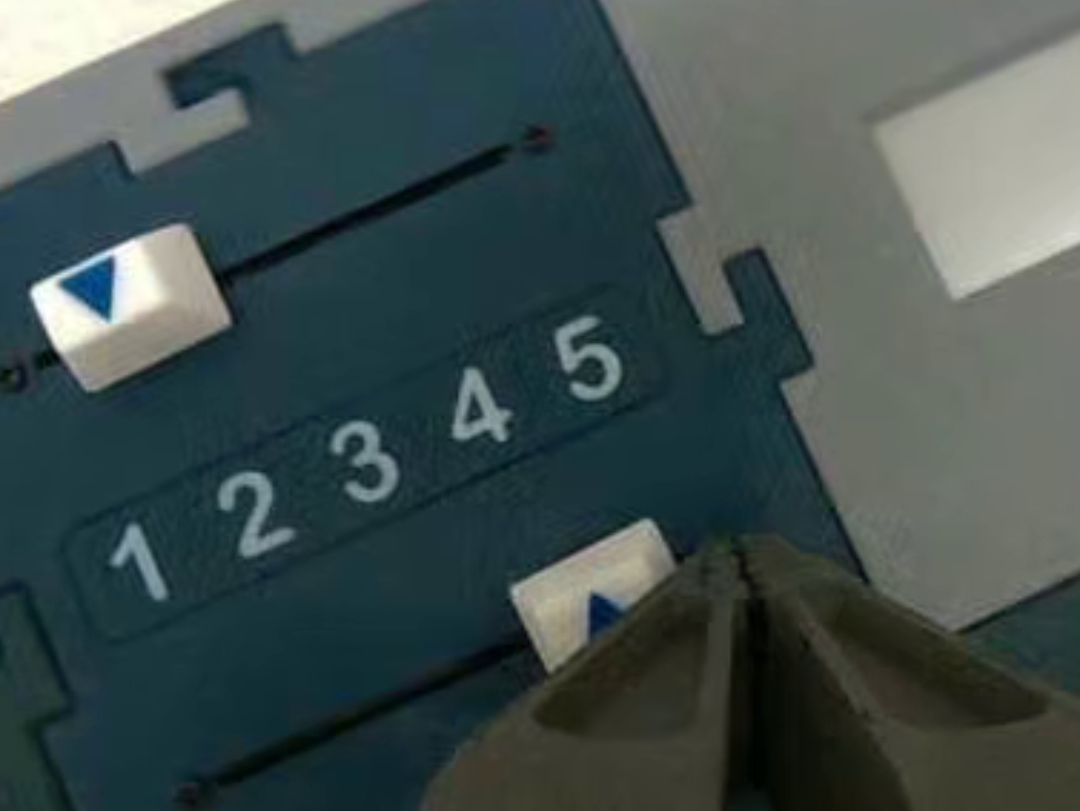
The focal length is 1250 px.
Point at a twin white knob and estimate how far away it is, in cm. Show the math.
Location: (130, 302)
Opposite edges: (53, 344), (209, 271)
Size in the image = sqrt((209 - 53)^2 + (344 - 271)^2) = 172 px
True size ≈ 1.9 cm
Depth = focal length * true size / size in the image = 1250 * 1.9 / 172 = 13.8 cm
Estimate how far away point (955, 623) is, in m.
0.15
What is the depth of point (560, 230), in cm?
15.3
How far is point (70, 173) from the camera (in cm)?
15.2
